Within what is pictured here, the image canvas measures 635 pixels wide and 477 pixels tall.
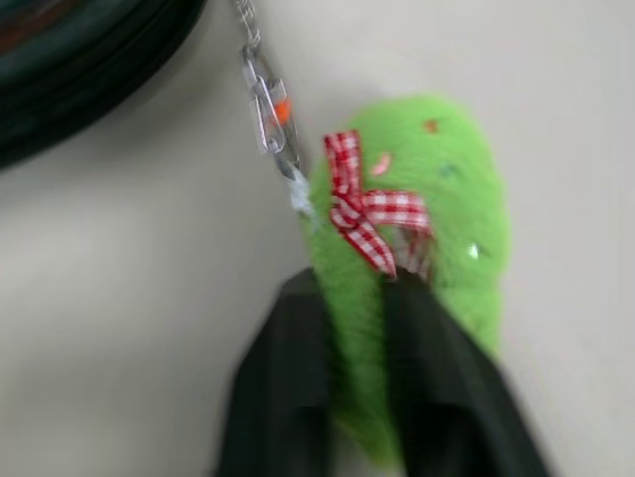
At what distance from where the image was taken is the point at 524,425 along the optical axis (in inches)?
2.59

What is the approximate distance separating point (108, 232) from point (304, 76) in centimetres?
6.4

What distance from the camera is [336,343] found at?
81 millimetres

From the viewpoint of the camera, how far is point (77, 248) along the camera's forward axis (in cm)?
9.8

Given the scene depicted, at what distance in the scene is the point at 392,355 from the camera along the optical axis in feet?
0.23

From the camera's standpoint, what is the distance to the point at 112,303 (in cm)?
9.6

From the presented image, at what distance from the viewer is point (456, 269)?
0.321 ft

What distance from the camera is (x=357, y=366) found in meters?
0.08

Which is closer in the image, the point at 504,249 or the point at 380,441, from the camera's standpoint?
the point at 380,441

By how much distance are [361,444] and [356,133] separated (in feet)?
0.20

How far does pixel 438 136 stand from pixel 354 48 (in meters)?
0.05

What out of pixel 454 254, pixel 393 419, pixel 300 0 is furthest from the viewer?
pixel 300 0

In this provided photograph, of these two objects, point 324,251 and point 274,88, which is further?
point 274,88

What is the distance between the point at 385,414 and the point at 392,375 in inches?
0.46

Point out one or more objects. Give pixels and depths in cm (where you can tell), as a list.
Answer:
- small chain (267,105)
- fuzzy green tag (439,186): 9.9 cm

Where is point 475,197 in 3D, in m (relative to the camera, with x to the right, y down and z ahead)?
(0.036, -0.009, 0.103)

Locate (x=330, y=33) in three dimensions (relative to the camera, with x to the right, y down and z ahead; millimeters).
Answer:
(4, -59, 130)

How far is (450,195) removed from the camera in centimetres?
10.0
